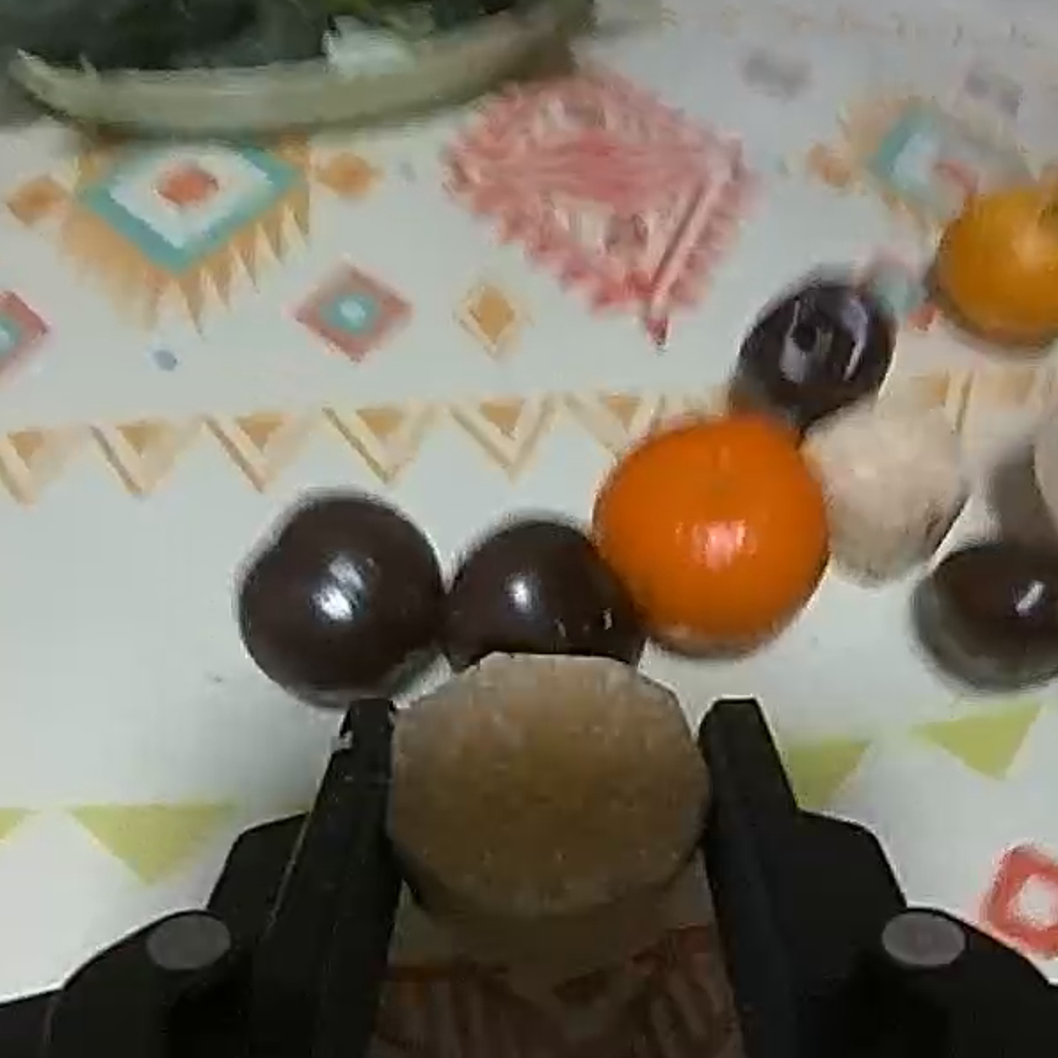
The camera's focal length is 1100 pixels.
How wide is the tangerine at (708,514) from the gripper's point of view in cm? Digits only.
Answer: 3.1
